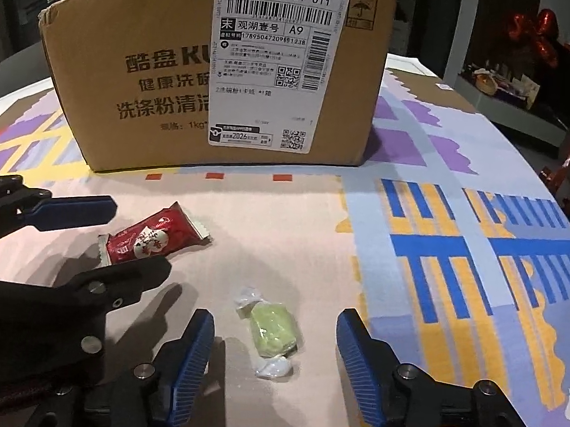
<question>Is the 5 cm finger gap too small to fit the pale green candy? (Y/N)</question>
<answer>N.</answer>
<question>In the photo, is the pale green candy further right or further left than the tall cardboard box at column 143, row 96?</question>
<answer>Right.</answer>
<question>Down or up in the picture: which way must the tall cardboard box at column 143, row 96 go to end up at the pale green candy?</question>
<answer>Down.</answer>
